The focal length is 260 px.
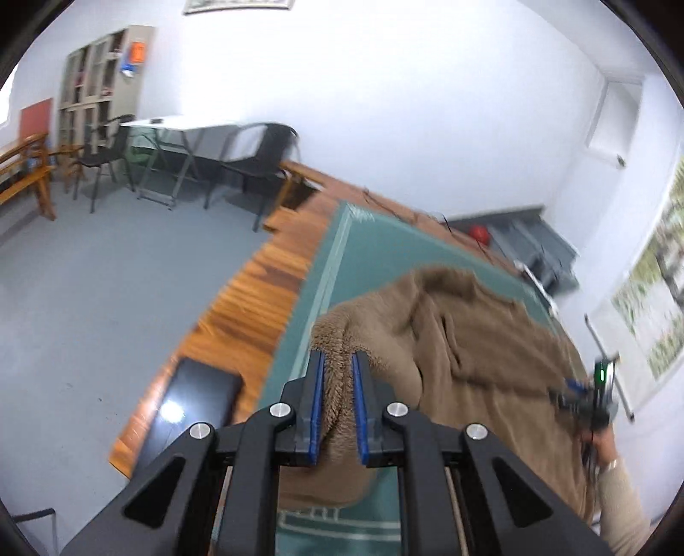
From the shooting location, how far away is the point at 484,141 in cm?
165.0

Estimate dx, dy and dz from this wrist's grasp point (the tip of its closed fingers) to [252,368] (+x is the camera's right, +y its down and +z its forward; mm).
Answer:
(-90, 48, 133)

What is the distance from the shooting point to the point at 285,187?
1932 mm

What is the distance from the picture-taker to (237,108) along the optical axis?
1.784 metres

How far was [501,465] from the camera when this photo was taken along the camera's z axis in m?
0.049

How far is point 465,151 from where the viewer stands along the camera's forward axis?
1.745m

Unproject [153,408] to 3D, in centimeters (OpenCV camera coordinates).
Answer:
(-16.9, 10.8, 18.2)

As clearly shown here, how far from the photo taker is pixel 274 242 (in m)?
0.455

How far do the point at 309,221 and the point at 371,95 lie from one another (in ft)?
5.820

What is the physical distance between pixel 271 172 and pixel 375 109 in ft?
3.163

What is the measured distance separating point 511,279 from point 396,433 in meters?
0.894

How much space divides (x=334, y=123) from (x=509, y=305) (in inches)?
76.35

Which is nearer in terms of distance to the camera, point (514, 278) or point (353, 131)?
point (514, 278)

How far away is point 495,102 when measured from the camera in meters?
1.410

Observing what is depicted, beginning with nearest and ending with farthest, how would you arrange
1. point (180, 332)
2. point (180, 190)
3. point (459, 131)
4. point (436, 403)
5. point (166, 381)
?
point (166, 381)
point (436, 403)
point (180, 332)
point (459, 131)
point (180, 190)

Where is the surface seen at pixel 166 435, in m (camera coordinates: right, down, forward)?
(-0.149, 0.126, 0.169)

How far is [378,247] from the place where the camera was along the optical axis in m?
0.560

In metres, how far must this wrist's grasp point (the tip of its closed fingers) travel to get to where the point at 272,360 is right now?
0.169

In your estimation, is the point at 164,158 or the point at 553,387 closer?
the point at 553,387

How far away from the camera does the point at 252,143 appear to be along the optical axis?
1.954m

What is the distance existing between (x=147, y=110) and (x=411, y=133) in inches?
107.47

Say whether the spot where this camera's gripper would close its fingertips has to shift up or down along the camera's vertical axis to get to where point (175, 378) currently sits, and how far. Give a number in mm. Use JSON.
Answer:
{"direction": "down", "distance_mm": 50}

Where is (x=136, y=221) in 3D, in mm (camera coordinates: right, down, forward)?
(-1484, -518, 1478)

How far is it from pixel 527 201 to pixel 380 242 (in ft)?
7.279

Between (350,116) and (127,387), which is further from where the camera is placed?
(350,116)

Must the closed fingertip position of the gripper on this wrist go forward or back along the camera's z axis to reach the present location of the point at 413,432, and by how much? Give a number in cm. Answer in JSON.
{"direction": "back", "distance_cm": 6.5}

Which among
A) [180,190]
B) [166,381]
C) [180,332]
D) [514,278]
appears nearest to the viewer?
[166,381]
